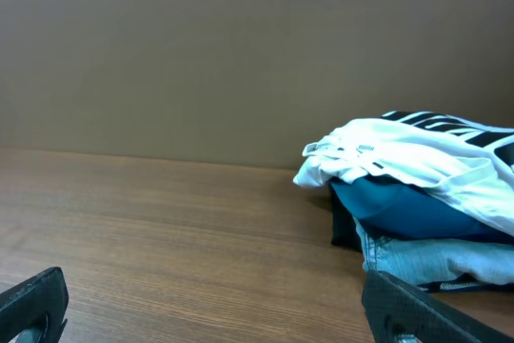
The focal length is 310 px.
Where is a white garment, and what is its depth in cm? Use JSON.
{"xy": [378, 147], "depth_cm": 39.6}
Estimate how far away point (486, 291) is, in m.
0.329
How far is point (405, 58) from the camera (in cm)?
49.3
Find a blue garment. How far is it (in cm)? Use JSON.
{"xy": [388, 204], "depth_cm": 31.9}
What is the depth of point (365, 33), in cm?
48.9
